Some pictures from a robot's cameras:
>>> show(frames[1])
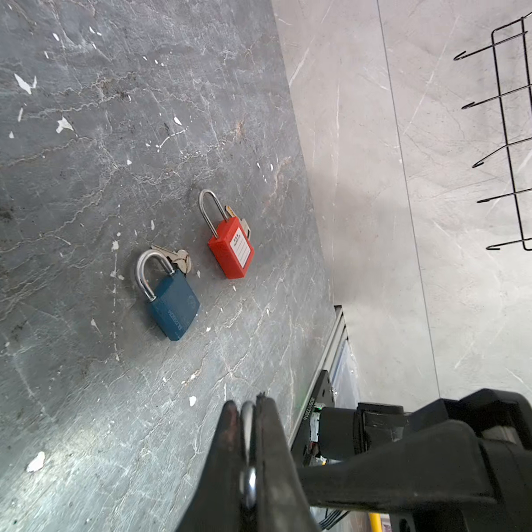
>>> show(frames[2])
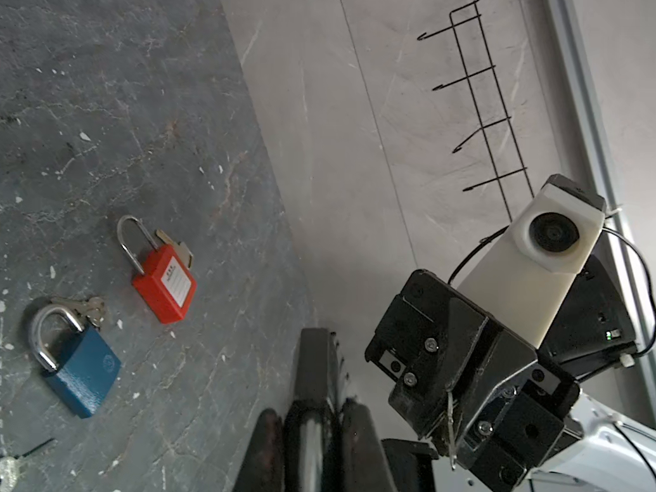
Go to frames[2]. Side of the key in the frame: left.
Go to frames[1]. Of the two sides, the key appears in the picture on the left.
